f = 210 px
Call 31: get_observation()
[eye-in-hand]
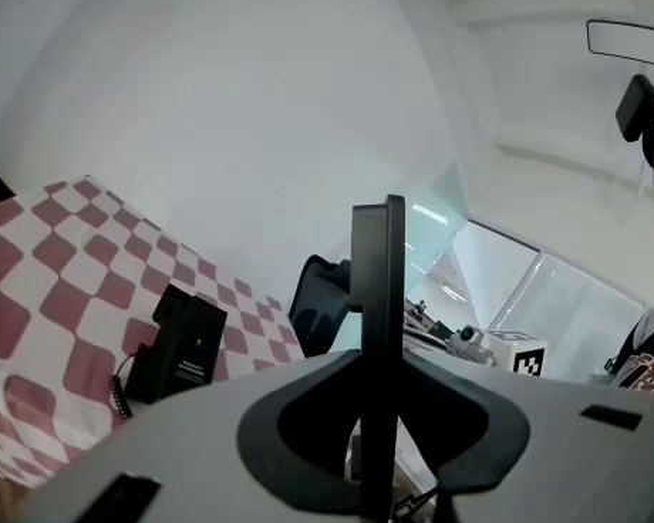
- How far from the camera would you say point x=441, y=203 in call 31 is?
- The depth is 5.7ft.
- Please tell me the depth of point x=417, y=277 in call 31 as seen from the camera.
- It's roughly 6.8ft from the lens.
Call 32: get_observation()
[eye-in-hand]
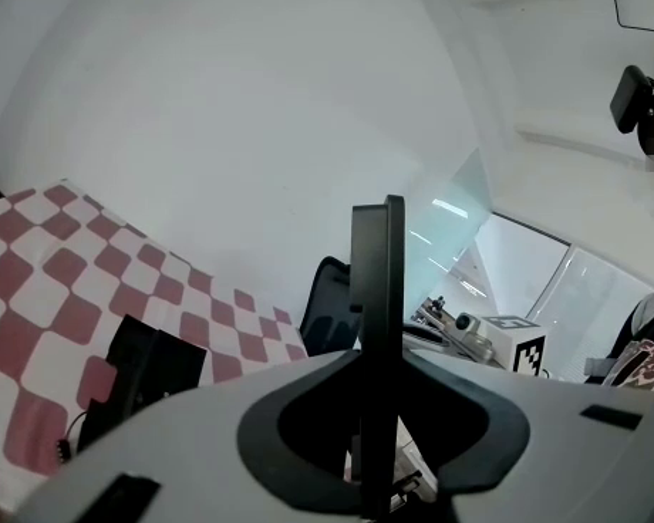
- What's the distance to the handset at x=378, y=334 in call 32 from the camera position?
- Close to 0.3ft.
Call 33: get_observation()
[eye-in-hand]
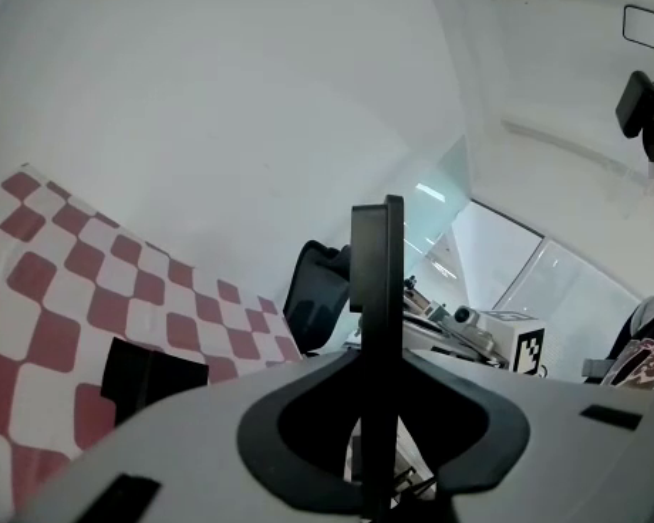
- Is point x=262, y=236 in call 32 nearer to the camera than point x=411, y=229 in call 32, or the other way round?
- Point x=262, y=236 in call 32 is closest.
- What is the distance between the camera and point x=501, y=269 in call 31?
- The camera is 6.0ft from point x=501, y=269 in call 31.
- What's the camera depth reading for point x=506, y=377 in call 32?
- Estimated at 0.2ft.
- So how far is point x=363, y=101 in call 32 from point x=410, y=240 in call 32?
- That's roughly 3.4ft.
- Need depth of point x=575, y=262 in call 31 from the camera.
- Looks like 3.4ft.
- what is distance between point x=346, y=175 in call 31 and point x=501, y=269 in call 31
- Close to 6.3ft.
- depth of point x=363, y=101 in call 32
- 3.2ft, roughly.
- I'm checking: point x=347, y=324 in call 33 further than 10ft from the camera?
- No
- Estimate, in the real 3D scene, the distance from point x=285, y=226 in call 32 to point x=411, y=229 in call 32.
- ~3.0ft
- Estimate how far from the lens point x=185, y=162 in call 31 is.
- 3.2ft.
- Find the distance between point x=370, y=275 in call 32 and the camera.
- The camera is 0.3ft from point x=370, y=275 in call 32.
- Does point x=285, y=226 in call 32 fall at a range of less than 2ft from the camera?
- No
